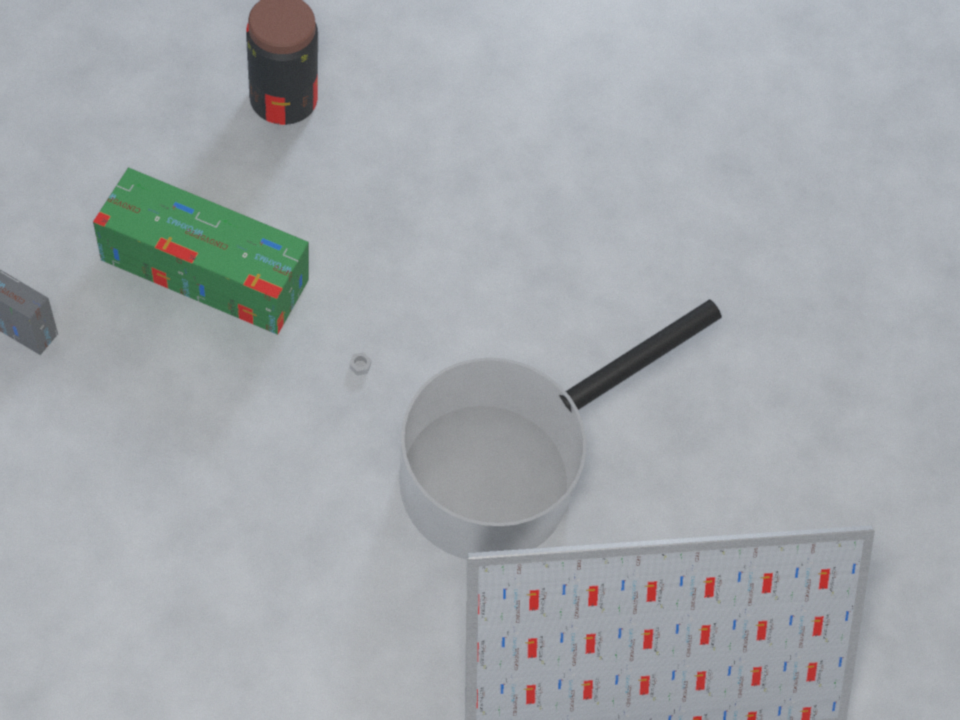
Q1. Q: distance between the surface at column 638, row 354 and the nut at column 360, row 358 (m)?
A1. 0.28 metres.

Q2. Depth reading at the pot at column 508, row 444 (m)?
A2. 1.66 metres.

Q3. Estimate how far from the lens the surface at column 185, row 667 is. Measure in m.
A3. 1.53 metres.

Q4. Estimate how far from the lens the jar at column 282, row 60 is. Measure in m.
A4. 1.71 metres.

